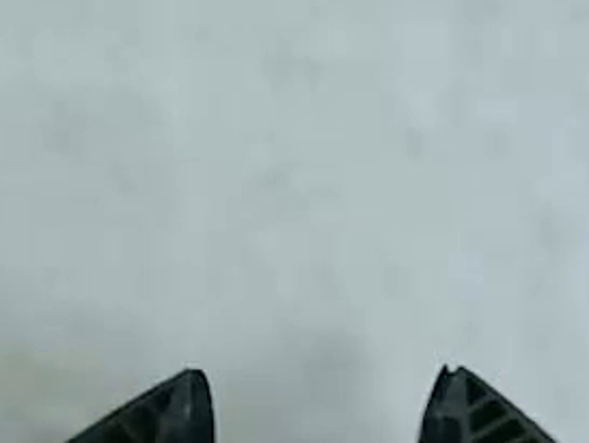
Q1. Please verify whether the lens is less than 0.1 metres from the point at (372, 81).
A1. no

Q2. I need the actual distance from the point at (372, 81) to the point at (242, 379), not the on-screen one.
A2. 0.074 metres

Q3. Taking depth into account, what's the distance between the point at (234, 111) and the point at (488, 312)?
A3. 0.073 metres

Q4. Report the depth value at the point at (171, 279).
A4. 0.212 metres

